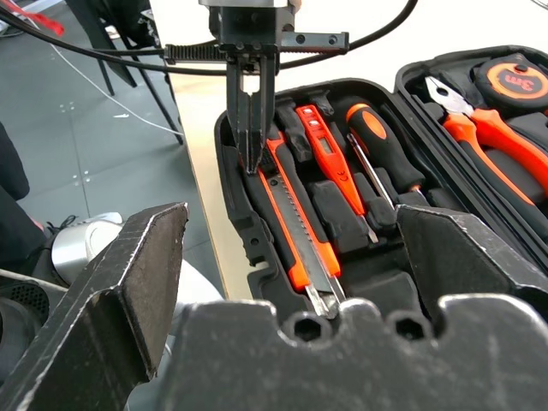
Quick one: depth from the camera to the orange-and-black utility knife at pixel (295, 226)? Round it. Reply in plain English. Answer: The orange-and-black utility knife at pixel (295, 226) has a depth from the camera of 0.21 m.
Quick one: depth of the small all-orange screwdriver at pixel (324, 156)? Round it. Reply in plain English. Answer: The small all-orange screwdriver at pixel (324, 156) has a depth from the camera of 0.24 m.
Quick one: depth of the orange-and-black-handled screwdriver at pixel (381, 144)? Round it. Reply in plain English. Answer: The orange-and-black-handled screwdriver at pixel (381, 144) has a depth from the camera of 0.24 m.
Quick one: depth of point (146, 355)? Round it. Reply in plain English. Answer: Point (146, 355) has a depth from the camera of 0.07 m.
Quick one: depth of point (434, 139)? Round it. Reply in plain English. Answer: Point (434, 139) has a depth from the camera of 0.23 m.
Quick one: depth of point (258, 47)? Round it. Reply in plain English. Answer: Point (258, 47) has a depth from the camera of 0.19 m.
